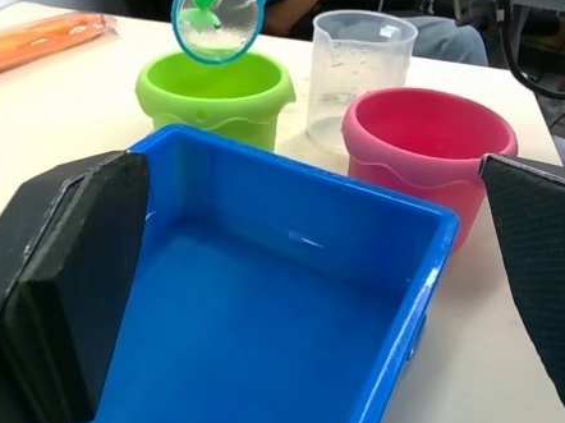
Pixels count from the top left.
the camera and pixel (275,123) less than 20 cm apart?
Nope
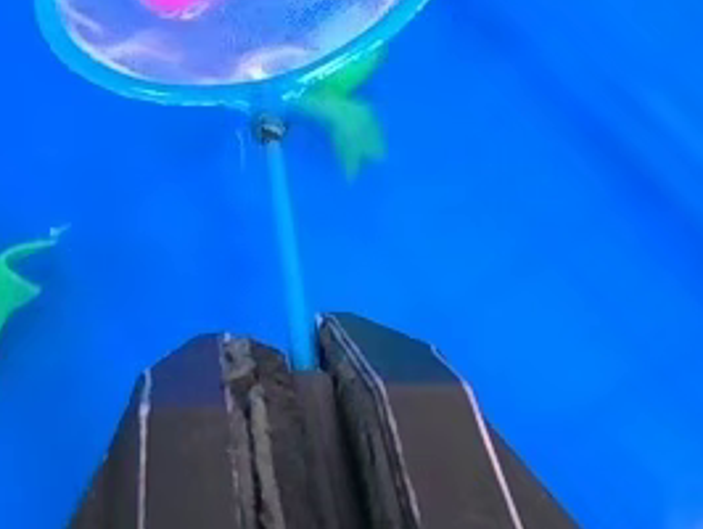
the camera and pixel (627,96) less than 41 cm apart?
Yep
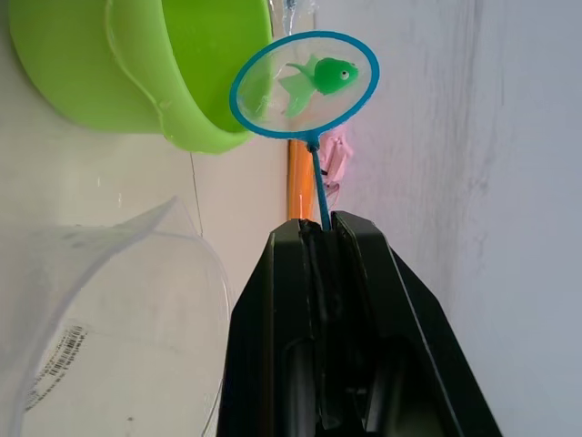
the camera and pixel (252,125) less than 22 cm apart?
Yep
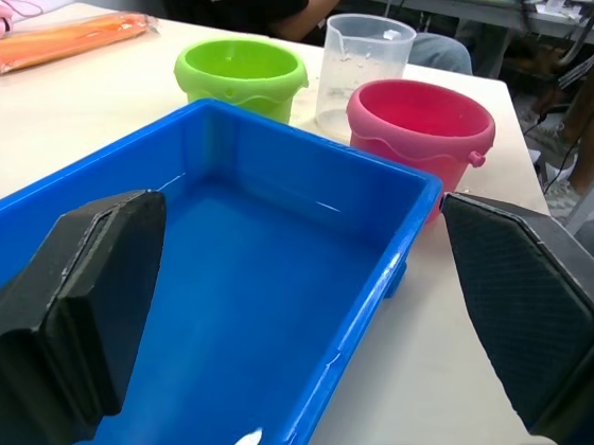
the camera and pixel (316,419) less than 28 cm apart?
Yep
